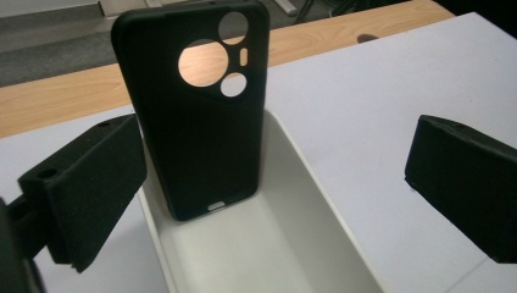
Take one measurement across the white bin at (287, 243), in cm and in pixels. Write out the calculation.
Real span ≈ 9.5 cm
Edges: (157, 255), (329, 200)
Span in the image = √((329 - 157)² + (255 - 200)²) = 181 px
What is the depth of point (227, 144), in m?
0.187
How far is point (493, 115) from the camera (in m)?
0.355
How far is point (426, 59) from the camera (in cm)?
40.9
